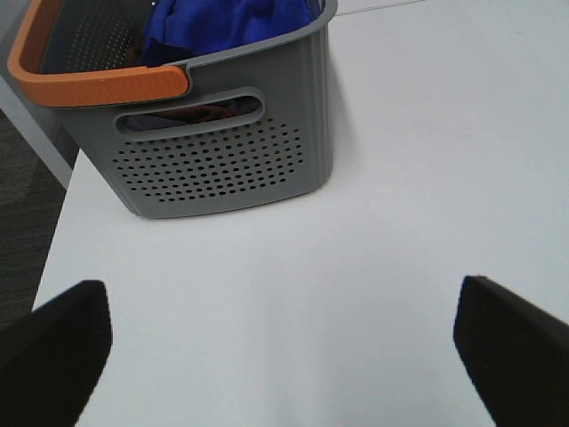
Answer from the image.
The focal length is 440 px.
Determine whether the towel located at [227, 25] is positioned farther from the camera than the basket located at [214, 164]. Reply YES or NO. -> YES
what depth is the orange handle located at [99, 84] at
Reply in plain English. -> Roughly 0.315 metres.
How far back from the lens is the point at [42, 348]? Reply in plain English. -> Close to 0.089 metres.
Tell me whether the point at [92, 185] is closer to the camera than the point at [196, 137]. Reply YES or NO. -> NO
which one is more distant the point at [412, 327] or the point at [430, 90]
Reply in plain English. -> The point at [430, 90] lies farther out.
Where along the depth axis is the point at [48, 347], counting from the camera? Reply in plain English. -> Around 0.091 metres.
